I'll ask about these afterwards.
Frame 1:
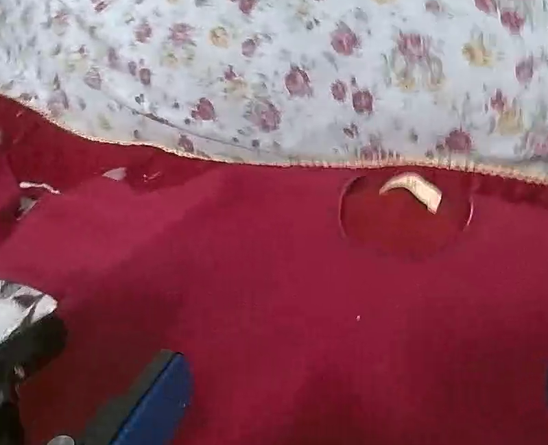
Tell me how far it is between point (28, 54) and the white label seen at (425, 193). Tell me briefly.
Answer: The real-world distance between point (28, 54) and the white label seen at (425, 193) is approximately 65.4 cm.
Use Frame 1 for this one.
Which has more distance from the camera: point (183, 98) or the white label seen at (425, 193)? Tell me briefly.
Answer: Depth comparison of the white label seen at (425, 193) and point (183, 98): the farther is point (183, 98).
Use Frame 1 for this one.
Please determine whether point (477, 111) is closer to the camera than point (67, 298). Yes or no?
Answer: No
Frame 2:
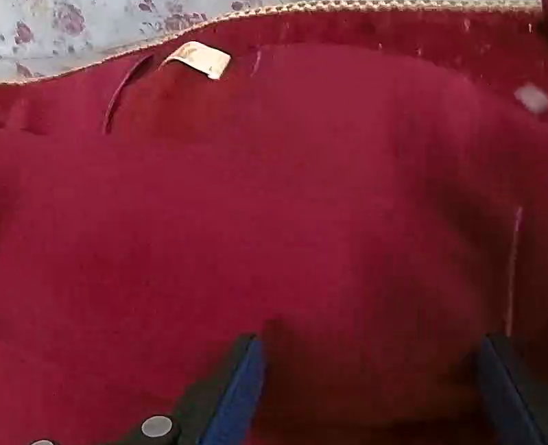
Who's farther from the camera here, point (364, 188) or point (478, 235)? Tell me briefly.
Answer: Looking at point (364, 188) and point (478, 235), the one further back is point (364, 188).
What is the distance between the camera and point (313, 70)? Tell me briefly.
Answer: The distance between the lens and point (313, 70) is 20.5 cm.
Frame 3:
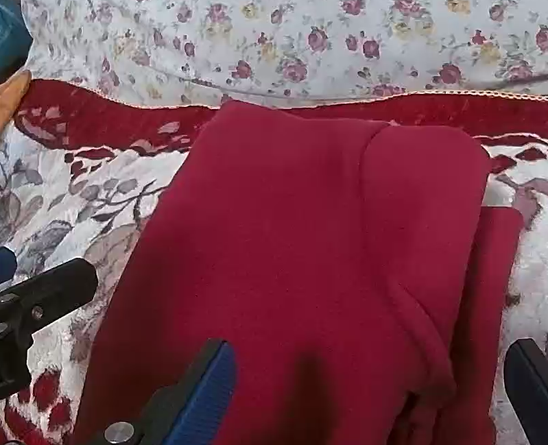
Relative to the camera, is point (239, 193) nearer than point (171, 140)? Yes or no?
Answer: Yes
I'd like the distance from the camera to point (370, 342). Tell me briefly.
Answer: From where the picture was taken, point (370, 342) is about 14.2 cm away.
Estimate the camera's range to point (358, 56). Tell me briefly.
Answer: The camera is separated from point (358, 56) by 44.9 cm.
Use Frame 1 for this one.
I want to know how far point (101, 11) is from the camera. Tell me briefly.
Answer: Point (101, 11) has a depth from the camera of 49.7 cm.
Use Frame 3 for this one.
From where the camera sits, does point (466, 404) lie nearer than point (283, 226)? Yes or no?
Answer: Yes
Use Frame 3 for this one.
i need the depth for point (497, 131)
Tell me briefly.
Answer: The z-distance from the camera to point (497, 131) is 34.5 cm.
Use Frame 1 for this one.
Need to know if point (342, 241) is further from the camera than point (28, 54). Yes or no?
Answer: No
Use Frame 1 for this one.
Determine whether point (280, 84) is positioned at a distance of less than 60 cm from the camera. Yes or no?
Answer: Yes
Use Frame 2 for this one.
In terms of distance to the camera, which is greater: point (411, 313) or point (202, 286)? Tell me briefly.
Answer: Given point (411, 313) and point (202, 286), the farther one from the lens is point (202, 286).
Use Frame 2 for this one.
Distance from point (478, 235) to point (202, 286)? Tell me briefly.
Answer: A string stretched from point (202, 286) to point (478, 235) would measure 9.8 cm.
